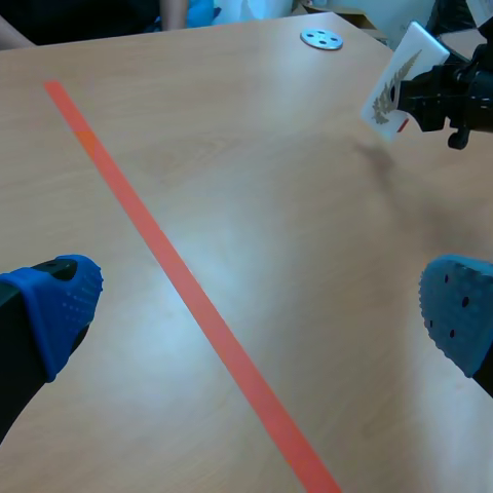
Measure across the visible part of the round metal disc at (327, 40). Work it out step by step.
Actual size ≈ 6.7 cm
Endpoints: (301, 34), (342, 44)
Size in the image = √((342 - 301)² + (44 - 34)²) = 42 px
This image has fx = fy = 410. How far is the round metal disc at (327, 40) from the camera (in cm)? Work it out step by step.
Distance from the camera = focal length × actual size / size in the image = 410 × 6.7 / 42 = 65.4 cm
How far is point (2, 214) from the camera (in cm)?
35.1
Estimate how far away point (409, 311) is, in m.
0.350
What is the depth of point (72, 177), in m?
0.388
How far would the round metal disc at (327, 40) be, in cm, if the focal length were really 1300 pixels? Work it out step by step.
Distance from the camera = focal length × actual size / size in the image = 1300 × 6.7 / 42 = 207.4 cm
